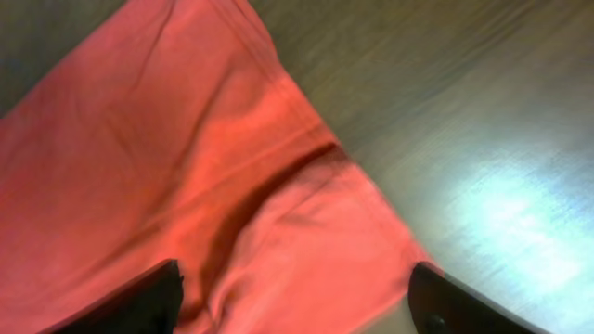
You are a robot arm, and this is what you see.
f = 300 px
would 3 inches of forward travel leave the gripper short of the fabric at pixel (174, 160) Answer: yes
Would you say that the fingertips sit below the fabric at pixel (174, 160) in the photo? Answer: Yes.
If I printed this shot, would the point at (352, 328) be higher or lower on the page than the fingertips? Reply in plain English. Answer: The point at (352, 328) is lower in the shot.
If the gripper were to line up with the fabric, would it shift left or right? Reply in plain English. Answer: My answer: left.
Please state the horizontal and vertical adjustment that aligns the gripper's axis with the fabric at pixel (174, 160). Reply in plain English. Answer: The gripper should go 4.1 inches to the left and 1.3 inches down.
